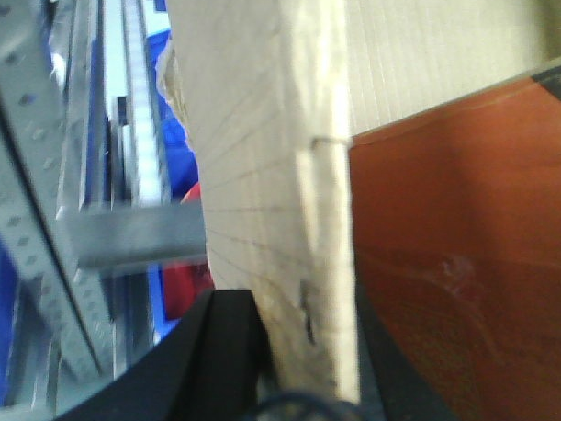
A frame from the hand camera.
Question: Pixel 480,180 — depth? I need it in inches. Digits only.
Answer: 5.6

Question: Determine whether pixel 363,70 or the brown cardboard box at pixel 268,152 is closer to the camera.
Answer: brown cardboard box at pixel 268,152

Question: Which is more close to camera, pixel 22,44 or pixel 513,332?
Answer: pixel 513,332

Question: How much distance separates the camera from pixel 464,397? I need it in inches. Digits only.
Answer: 6.8

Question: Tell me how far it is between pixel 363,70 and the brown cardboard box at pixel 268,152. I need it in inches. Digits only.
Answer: 8.6

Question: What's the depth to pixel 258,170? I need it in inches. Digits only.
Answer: 3.7

